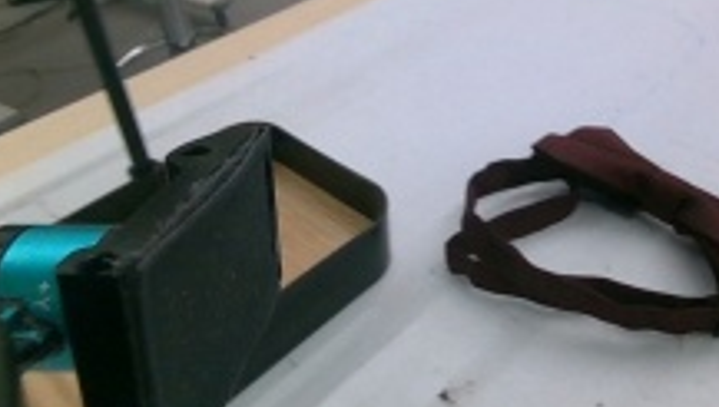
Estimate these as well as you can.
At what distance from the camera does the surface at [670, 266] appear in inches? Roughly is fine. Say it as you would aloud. eleven inches
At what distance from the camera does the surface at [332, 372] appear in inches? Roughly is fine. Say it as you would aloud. ten inches
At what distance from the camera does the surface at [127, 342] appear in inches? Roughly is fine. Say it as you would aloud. three inches
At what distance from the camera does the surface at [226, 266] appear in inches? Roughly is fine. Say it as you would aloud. three inches
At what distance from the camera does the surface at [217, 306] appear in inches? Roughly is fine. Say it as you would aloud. three inches
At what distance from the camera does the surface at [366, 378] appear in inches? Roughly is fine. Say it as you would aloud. ten inches
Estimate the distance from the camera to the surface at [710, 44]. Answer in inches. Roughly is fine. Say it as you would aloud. sixteen inches
